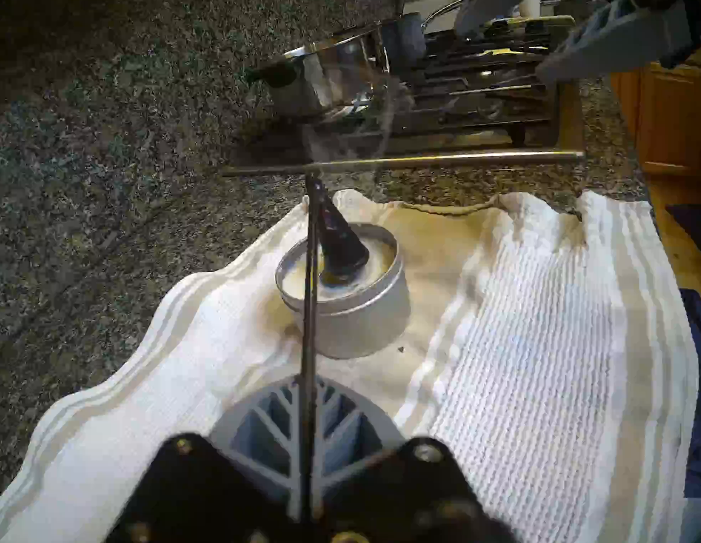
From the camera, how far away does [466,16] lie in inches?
8.07

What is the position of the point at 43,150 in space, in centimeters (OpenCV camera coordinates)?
(-39.4, -16.2, 36.6)

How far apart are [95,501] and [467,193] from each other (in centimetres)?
38.2

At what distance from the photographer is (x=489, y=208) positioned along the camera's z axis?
29.2cm

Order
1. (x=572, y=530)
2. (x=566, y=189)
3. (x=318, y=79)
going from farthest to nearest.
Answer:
(x=318, y=79)
(x=566, y=189)
(x=572, y=530)

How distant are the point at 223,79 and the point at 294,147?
0.774ft

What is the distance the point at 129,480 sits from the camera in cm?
17.8

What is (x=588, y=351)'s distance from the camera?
180 mm

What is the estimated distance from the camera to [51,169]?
1.247 feet

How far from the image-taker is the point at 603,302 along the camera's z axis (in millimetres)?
202

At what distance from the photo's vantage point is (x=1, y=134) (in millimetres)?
317

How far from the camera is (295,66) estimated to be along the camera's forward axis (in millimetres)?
440

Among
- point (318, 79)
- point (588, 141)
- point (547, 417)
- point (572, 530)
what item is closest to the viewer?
point (572, 530)

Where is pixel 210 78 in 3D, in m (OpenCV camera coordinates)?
(-0.245, -0.350, 0.579)

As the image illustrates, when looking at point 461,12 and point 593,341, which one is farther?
point 461,12

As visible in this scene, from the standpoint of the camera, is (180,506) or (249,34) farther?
(249,34)

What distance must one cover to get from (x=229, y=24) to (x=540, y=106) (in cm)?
56.1

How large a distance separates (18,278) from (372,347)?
0.462m

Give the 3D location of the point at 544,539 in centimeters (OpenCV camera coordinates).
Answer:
(8.1, 10.6, 12.1)

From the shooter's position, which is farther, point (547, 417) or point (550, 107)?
point (550, 107)

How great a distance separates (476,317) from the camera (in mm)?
217

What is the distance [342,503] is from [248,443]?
33mm

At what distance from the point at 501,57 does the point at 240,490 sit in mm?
770
